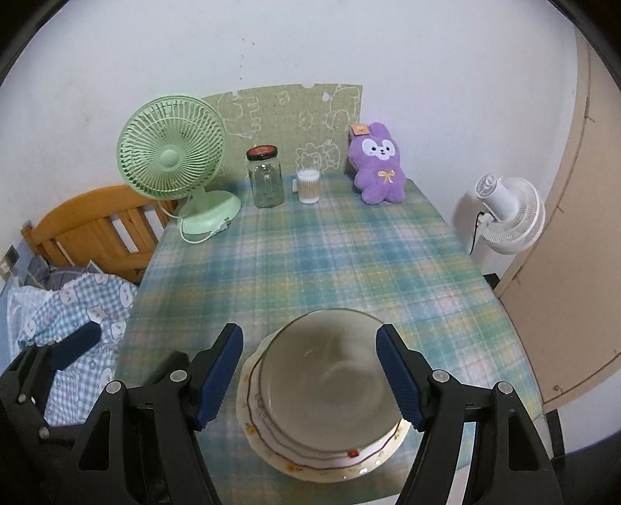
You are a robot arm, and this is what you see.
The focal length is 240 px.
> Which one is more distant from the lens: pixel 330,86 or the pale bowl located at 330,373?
Pixel 330,86.
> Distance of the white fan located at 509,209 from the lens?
54.5 cm.
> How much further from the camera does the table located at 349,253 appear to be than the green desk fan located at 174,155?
11.9 cm.
